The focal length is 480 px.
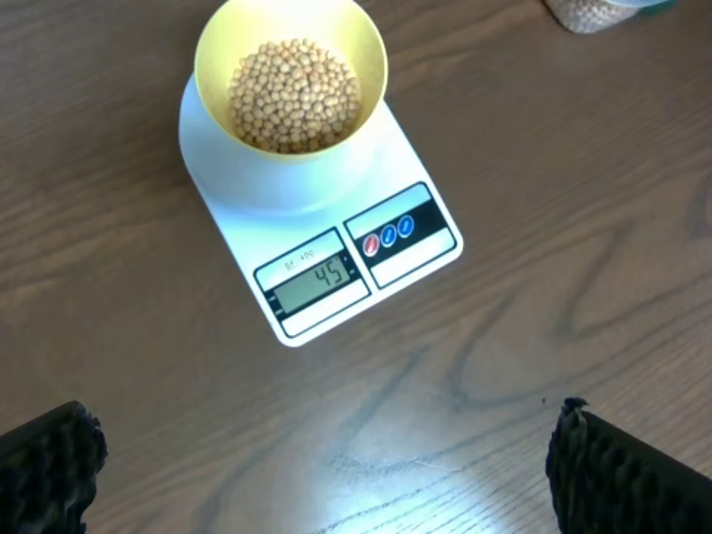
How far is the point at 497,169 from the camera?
0.383 m

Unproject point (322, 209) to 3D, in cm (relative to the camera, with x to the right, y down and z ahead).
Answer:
(-2.4, -4.1, 34.3)

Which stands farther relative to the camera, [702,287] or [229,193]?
[702,287]

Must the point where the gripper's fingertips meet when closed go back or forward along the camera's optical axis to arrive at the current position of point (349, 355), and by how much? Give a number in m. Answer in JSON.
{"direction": "forward", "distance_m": 0.256}

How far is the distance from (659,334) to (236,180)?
332mm

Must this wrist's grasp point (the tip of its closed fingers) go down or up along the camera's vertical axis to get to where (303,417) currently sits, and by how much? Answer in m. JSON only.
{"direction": "down", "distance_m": 0.073}

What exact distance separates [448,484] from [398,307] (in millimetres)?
129

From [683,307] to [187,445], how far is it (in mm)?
382

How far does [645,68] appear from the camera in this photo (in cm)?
40.8

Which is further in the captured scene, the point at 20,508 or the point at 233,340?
the point at 233,340

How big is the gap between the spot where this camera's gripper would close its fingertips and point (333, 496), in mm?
271

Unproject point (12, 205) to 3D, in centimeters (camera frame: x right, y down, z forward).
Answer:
(-26.0, -4.7, 34.7)

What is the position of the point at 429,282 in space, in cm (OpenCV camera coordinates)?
(5.4, 1.2, 36.4)

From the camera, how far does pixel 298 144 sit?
0.320 m

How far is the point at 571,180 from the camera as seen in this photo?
1.269 feet

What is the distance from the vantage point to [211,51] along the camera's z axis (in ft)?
0.993

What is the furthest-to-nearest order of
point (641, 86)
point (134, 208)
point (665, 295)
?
1. point (641, 86)
2. point (665, 295)
3. point (134, 208)

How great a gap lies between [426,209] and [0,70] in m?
0.351

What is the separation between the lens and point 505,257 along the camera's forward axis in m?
0.372

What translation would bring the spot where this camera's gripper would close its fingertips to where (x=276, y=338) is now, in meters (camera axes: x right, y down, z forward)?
(-0.052, 0.018, 0.253)

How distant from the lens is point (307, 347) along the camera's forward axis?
0.349m

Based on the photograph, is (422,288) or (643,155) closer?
(422,288)

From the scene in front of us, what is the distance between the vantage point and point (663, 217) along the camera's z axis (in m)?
0.388

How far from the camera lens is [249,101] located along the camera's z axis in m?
0.323

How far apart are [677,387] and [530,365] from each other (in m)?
0.112

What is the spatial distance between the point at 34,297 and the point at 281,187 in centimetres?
20.0

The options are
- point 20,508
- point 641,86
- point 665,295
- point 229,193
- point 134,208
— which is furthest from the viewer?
point 641,86
